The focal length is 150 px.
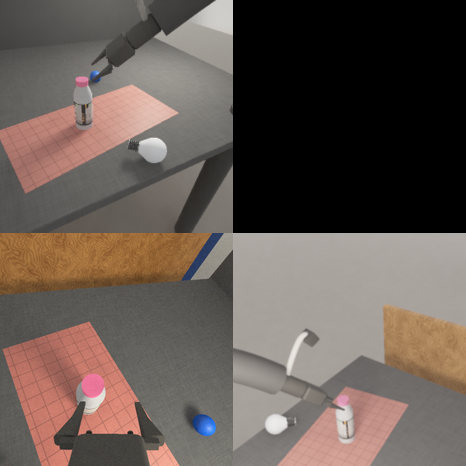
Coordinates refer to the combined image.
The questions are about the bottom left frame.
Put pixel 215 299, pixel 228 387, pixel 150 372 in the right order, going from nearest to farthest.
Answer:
pixel 150 372 → pixel 228 387 → pixel 215 299

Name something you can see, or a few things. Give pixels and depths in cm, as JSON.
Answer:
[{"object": "ball", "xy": [204, 425], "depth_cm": 30.1}, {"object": "bottle", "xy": [91, 391], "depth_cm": 18.7}]

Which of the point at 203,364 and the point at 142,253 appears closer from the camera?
the point at 203,364

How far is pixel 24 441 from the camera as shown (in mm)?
252

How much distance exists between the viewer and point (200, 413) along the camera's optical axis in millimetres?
354

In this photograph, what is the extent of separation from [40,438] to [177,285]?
0.674m

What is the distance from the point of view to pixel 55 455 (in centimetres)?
25.2

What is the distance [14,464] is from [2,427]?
65mm

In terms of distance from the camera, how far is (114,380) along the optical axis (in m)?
0.347

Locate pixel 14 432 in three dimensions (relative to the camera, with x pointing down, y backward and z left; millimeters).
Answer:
(152, -256, 186)

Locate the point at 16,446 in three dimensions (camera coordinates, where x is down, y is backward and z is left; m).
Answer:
(0.171, -0.246, 0.176)

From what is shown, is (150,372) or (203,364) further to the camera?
(203,364)

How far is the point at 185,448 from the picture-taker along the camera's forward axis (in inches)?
12.05

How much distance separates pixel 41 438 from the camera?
260 millimetres

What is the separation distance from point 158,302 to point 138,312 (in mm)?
103

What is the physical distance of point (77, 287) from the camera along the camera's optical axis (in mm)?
655

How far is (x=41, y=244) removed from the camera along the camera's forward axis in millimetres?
473

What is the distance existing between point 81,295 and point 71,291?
0.118 feet
